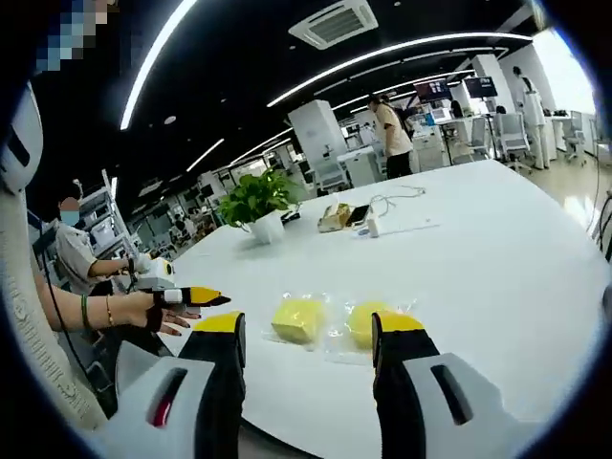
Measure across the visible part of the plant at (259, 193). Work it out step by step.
True size ≈ 34.6 cm
Edge pixels: (220, 209), (291, 182)
Size in pixels = √((291 - 220)² + (209 - 182)²) = 76 px
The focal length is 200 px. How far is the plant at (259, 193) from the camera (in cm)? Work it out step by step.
Distance from the camera = focal length · true size / size in pixels = 200 · 34.6 / 76 = 91.1 cm
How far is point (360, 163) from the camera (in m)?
3.111
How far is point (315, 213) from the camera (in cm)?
106.5
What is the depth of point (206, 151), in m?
4.755
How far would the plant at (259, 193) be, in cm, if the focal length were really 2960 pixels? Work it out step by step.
Distance from the camera = focal length · true size / size in pixels = 2960 · 34.6 / 76 = 1347.6 cm
